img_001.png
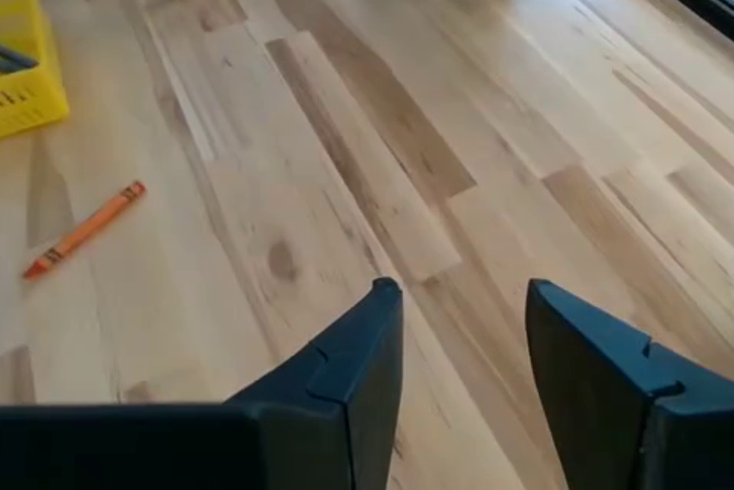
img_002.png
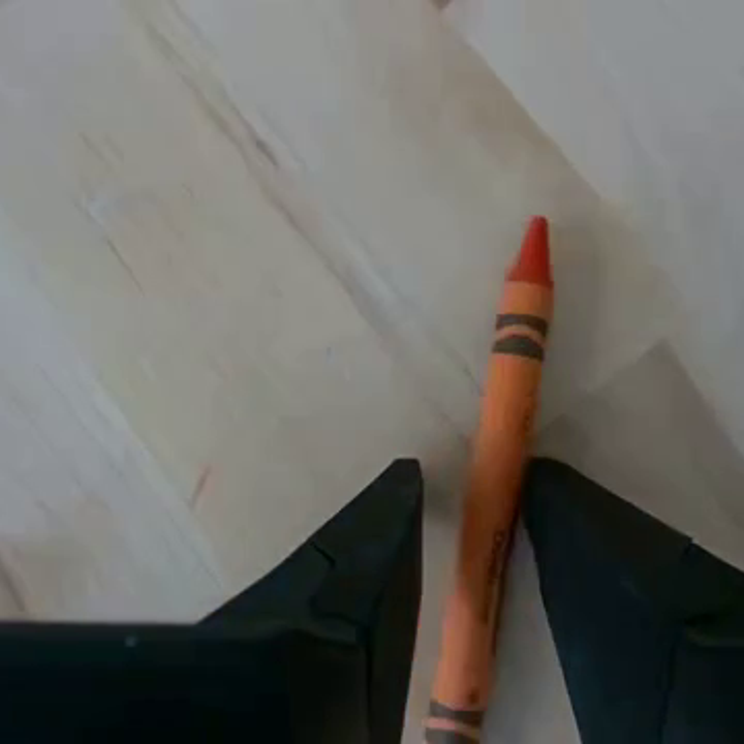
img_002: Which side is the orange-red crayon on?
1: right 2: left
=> 1
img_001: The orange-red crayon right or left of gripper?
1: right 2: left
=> 2
